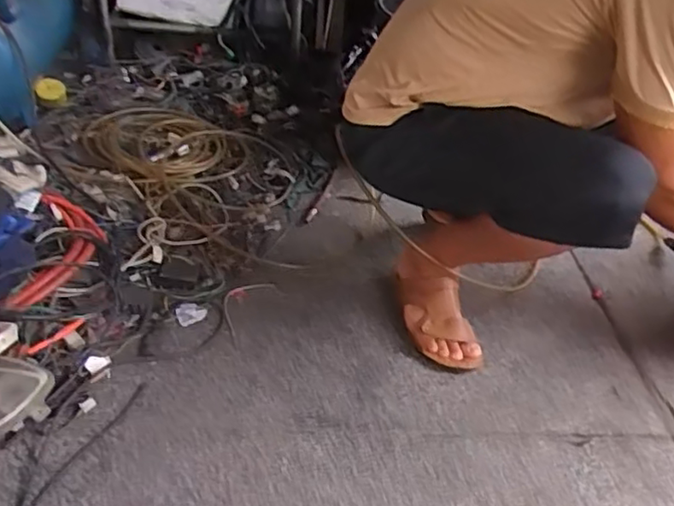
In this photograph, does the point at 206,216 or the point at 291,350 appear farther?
the point at 206,216

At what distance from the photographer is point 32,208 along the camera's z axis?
1.214m

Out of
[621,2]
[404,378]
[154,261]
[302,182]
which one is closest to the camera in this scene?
[621,2]

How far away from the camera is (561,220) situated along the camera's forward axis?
88.8 centimetres

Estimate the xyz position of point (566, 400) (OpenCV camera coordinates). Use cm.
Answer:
(37.3, 23.9, 105.4)

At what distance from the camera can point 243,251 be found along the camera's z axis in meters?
1.255

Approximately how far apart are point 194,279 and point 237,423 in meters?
0.320

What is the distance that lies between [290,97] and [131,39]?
57.5cm

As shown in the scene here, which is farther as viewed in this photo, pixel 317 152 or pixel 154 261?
pixel 317 152

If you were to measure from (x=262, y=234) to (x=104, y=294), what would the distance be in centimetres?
36.0

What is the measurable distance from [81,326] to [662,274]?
1.122 m

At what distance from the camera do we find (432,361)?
1.083 meters

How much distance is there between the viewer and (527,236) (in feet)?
3.057

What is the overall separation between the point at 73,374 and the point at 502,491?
2.152 ft

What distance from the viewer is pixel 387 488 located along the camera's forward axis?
35.42 inches

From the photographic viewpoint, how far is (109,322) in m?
1.087

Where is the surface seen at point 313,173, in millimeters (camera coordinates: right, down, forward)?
(-59, -197, 1600)

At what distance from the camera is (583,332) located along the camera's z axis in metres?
1.203

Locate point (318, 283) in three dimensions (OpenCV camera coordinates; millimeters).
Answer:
(-36, 58, 1236)

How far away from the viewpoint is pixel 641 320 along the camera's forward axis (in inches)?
47.68

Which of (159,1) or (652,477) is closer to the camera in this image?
(652,477)

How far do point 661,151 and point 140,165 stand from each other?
1012 millimetres

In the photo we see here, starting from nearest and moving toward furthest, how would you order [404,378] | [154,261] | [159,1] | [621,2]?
[621,2] < [404,378] < [154,261] < [159,1]
